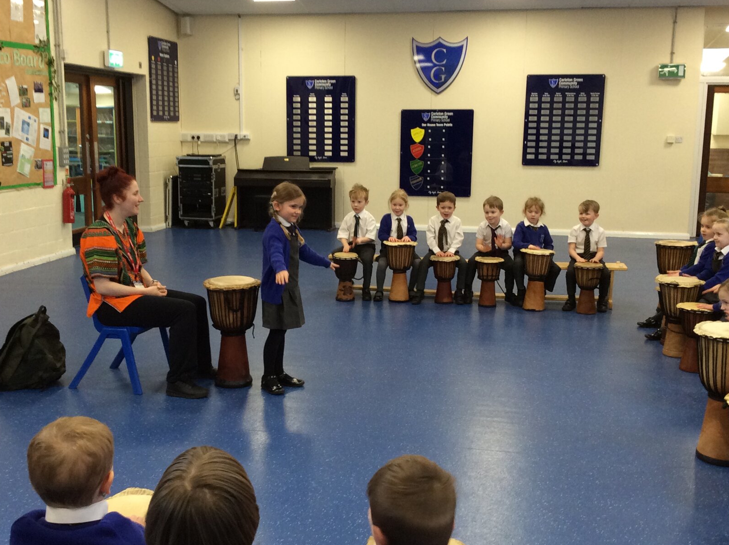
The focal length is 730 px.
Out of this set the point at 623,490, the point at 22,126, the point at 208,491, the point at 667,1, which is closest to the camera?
the point at 208,491

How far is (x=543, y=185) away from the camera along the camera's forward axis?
1085 cm

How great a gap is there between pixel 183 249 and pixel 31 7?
10.3ft

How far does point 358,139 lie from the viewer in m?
11.1

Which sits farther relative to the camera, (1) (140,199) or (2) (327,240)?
(2) (327,240)

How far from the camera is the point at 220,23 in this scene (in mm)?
11136

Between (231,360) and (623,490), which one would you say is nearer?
(623,490)

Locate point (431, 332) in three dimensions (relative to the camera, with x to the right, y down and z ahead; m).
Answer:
(0.51, 0.46, 5.56)

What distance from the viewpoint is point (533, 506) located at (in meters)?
2.97

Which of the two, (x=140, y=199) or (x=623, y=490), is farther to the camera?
(x=140, y=199)

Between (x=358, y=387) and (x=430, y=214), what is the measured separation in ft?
23.5

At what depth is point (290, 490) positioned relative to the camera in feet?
10.0

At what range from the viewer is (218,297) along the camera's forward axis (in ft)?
13.7

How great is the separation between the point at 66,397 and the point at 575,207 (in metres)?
8.53

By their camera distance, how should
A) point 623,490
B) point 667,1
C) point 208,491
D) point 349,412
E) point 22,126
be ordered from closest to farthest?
point 208,491, point 623,490, point 349,412, point 22,126, point 667,1

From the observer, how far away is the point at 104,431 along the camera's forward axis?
1.62 metres

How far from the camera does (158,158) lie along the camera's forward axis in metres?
10.7

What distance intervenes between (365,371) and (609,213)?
7.35 metres

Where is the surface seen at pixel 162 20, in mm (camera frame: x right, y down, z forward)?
(-2986, -3729, 10630)

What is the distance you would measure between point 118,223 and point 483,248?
142 inches

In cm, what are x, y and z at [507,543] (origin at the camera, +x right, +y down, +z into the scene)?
(53, 100, 270)

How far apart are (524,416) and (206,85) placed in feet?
29.3

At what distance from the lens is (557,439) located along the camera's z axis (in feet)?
11.9
